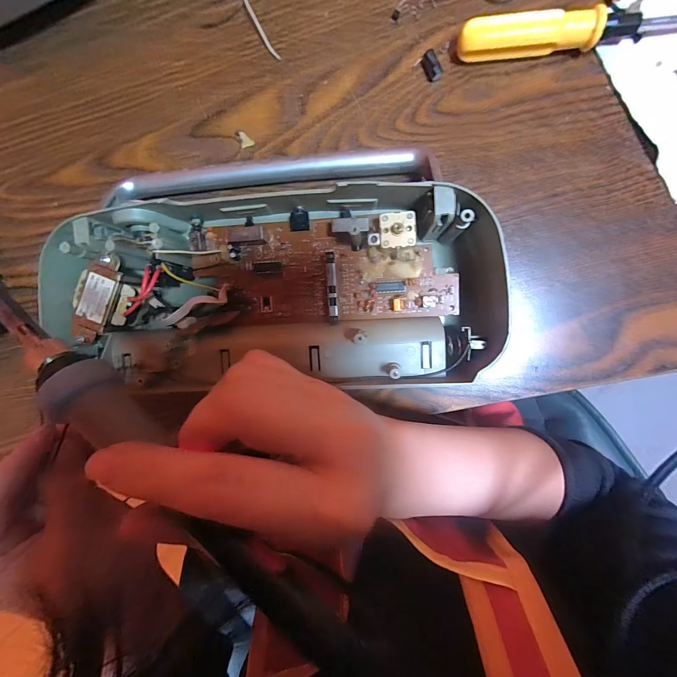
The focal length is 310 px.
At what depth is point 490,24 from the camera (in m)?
0.191

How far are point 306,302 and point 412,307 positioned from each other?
0.236 ft

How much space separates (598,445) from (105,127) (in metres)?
0.589

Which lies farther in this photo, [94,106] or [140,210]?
[94,106]

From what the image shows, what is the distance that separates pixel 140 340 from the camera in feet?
0.697

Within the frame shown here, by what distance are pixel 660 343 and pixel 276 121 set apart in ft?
1.024

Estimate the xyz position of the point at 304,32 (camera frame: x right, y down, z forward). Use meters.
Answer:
(-0.024, -0.212, 0.216)

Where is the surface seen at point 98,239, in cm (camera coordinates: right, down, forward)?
(-15.0, -6.2, 19.5)

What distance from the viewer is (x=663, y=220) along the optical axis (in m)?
0.208

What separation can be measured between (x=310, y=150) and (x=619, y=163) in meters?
0.208

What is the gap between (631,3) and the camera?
0.635ft

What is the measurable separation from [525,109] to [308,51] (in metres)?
0.153

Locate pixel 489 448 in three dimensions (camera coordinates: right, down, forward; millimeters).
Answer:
(95, 69, 196)

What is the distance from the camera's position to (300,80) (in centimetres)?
21.9

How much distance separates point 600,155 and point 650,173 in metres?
0.034

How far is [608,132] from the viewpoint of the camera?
0.675ft

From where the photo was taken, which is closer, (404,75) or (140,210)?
(140,210)

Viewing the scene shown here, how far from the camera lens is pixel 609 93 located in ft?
0.667

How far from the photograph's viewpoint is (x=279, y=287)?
21.5cm

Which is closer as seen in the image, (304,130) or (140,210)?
(140,210)

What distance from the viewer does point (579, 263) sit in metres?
0.217
